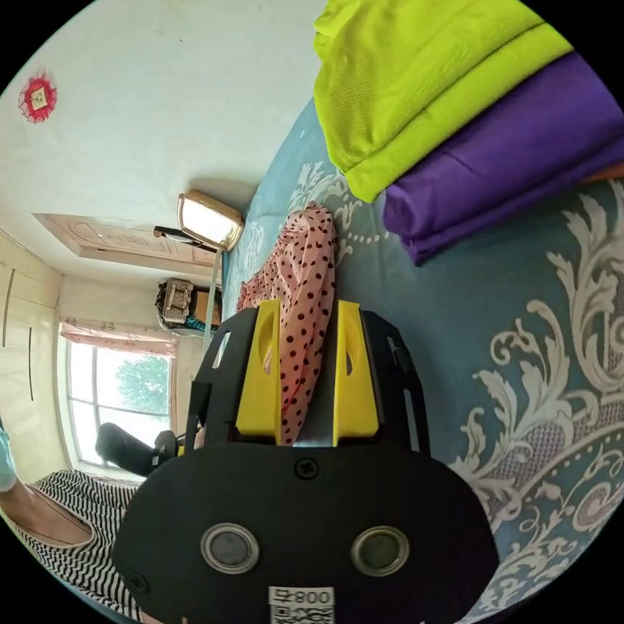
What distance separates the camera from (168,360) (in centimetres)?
339.4

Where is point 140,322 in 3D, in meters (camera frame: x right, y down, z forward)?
(-3.151, 0.197, 3.053)

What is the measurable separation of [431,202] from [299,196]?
0.43 metres

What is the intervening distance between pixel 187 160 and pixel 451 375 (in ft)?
4.03

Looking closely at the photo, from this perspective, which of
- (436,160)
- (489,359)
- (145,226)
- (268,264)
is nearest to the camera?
(436,160)

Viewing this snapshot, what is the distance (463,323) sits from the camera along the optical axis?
5.28 inches

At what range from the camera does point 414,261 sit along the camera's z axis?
0.17m

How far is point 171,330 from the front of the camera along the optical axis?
111.80 inches

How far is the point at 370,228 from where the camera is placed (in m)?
0.24

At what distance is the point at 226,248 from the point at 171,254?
1.33 m

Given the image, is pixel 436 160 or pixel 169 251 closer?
pixel 436 160

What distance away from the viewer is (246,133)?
0.64 meters

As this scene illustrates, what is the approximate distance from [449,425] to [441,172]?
6.87 inches

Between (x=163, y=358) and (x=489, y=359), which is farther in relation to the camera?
(x=163, y=358)

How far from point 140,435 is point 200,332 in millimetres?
2958

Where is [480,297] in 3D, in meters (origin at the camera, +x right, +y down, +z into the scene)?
(0.124, -0.010, 0.123)

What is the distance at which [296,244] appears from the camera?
34.1 cm

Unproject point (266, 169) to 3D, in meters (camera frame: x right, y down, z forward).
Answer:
(-0.221, -0.692, 0.859)

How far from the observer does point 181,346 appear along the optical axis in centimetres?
339.5

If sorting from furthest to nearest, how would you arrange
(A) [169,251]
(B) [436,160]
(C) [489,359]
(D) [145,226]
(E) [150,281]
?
(E) [150,281] → (A) [169,251] → (D) [145,226] → (C) [489,359] → (B) [436,160]

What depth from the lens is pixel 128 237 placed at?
1606 mm

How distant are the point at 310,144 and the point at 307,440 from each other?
651 millimetres

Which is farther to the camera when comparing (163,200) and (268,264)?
(163,200)
